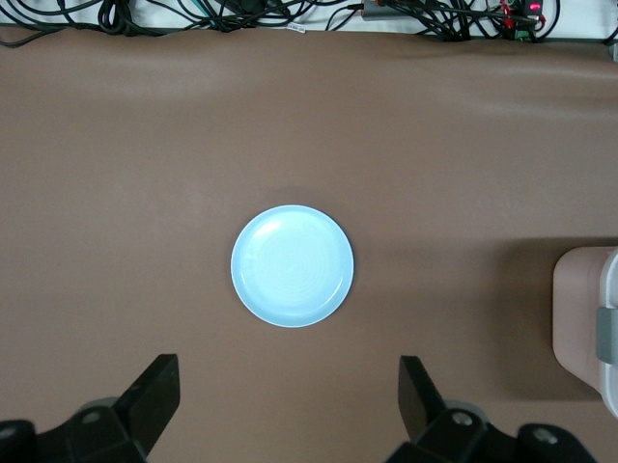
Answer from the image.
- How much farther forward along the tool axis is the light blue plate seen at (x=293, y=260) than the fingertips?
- around 0.415 meters
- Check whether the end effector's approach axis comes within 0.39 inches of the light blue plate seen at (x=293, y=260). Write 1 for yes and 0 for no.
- 0
